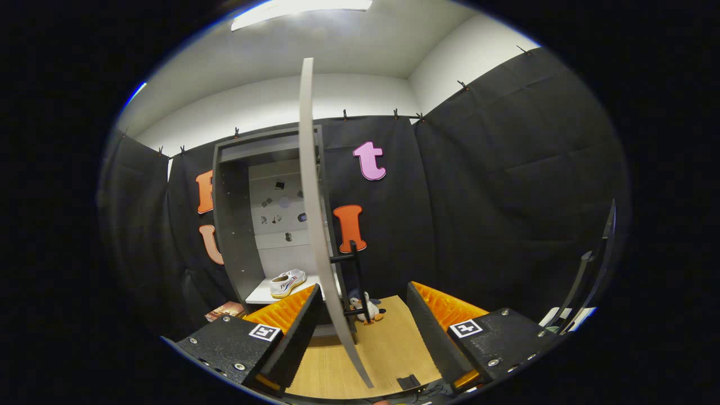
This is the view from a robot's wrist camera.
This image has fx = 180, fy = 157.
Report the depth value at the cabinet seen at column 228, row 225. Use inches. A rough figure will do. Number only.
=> 19
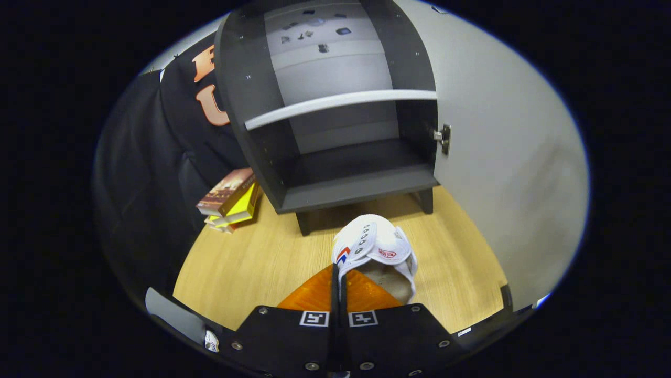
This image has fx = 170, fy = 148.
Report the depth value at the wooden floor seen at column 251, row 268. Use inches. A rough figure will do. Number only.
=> 13
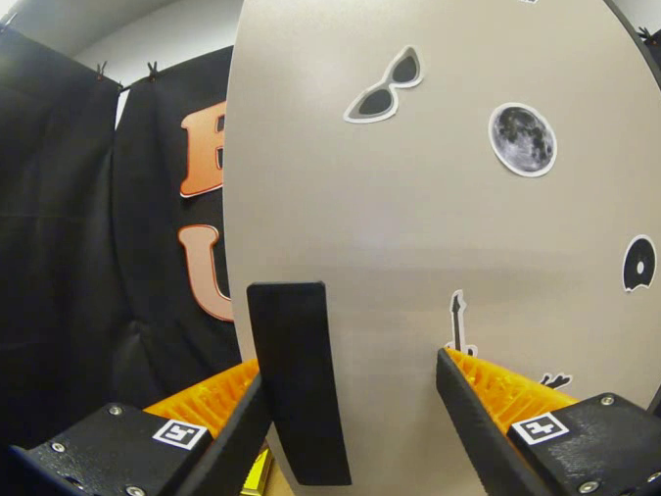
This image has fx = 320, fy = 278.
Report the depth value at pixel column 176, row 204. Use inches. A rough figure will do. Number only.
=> 30
